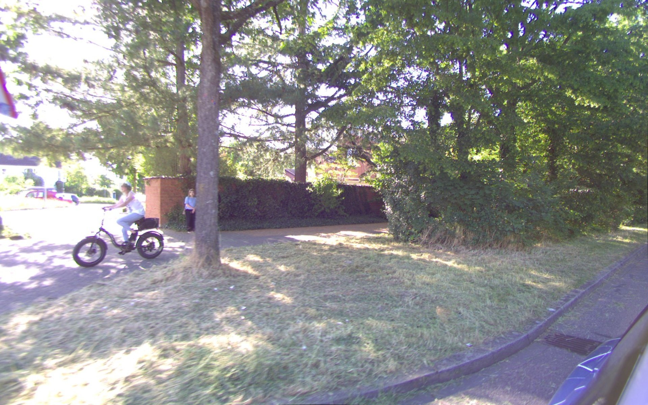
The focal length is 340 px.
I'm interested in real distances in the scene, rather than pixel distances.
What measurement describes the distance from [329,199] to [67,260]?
11486 mm

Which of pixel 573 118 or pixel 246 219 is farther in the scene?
pixel 246 219

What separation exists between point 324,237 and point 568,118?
9.14m

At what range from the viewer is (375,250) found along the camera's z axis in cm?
820

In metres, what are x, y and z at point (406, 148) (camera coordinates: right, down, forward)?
(1.95, -1.08, 7.49)

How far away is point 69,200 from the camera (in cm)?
4014

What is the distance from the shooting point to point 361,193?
20864 millimetres

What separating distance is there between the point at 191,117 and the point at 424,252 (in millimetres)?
7836

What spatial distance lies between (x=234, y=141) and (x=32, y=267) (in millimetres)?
6214

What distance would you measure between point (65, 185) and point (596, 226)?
2967 inches

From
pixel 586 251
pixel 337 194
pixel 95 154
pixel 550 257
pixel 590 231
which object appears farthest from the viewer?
pixel 337 194

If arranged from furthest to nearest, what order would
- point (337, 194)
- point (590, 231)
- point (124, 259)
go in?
point (337, 194) > point (590, 231) > point (124, 259)

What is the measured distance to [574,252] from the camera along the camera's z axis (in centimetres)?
888

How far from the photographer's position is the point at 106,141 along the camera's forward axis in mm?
9985

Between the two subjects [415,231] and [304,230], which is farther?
[304,230]

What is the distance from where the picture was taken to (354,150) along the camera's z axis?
1990 cm

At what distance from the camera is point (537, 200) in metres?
9.15

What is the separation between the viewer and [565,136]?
40.4 feet

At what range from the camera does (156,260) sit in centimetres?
735

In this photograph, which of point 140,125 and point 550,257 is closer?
point 550,257

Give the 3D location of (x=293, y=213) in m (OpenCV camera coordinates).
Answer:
(-1.31, 0.71, 16.94)

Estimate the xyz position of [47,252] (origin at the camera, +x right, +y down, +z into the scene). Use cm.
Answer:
(-649, 124, 799)

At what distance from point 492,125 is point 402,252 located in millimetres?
3609
